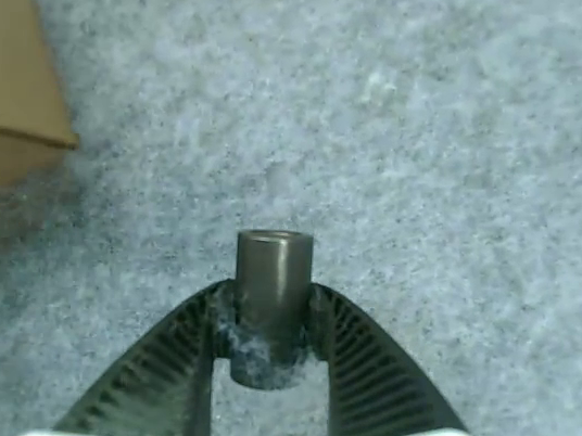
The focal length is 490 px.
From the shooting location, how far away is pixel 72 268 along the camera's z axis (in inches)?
6.84

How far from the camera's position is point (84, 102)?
17.2cm

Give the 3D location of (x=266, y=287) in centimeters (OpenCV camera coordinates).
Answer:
(-0.5, 1.5, 10.7)

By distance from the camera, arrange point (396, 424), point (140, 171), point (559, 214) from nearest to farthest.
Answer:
point (396, 424), point (559, 214), point (140, 171)

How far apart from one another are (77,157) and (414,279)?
0.122 m

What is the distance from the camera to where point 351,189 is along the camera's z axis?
155 mm

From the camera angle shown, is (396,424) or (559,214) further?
(559,214)

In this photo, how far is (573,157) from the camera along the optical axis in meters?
0.142

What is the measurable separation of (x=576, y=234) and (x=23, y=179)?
0.183m

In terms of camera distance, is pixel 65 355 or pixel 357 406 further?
pixel 65 355

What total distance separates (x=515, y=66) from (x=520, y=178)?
3.4 centimetres

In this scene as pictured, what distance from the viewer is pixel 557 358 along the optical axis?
0.474 ft

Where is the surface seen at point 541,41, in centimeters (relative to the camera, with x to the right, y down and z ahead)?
(7.4, -5.3, 14.3)

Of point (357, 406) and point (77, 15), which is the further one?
point (77, 15)

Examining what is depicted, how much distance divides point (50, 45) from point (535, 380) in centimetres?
19.5

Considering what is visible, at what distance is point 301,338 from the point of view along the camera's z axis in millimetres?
112

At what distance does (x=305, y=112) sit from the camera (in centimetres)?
15.7

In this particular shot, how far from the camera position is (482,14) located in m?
0.147

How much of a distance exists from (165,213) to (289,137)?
49mm

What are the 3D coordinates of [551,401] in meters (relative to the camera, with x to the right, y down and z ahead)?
(0.077, 0.054, 0.145)

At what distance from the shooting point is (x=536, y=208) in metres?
0.145

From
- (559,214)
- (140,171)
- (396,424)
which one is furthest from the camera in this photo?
(140,171)

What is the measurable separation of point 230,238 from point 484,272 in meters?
0.081
